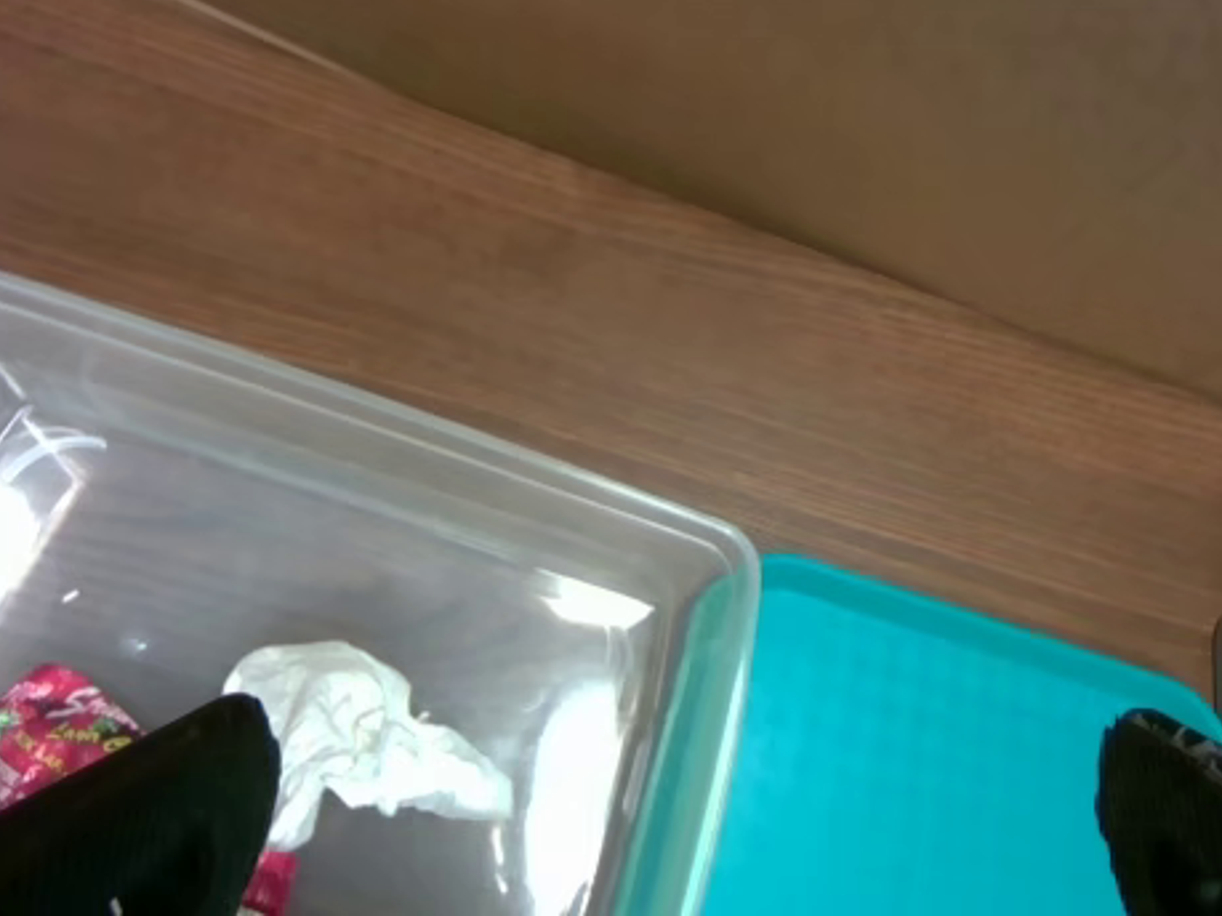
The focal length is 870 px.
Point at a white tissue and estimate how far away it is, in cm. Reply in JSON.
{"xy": [360, 752], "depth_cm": 31.3}
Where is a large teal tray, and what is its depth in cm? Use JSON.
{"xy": [930, 714], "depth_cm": 42.7}
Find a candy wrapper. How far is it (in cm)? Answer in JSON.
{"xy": [59, 728], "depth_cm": 30.4}
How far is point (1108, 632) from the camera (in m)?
0.477
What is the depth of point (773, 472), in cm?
45.8
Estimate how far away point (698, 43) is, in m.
0.408
